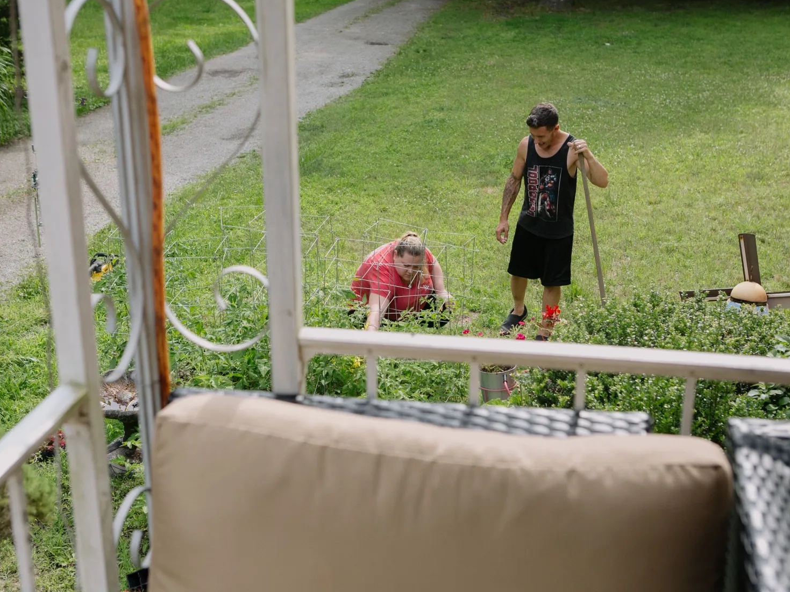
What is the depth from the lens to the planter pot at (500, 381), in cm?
306.4
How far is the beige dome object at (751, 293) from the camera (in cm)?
373.2
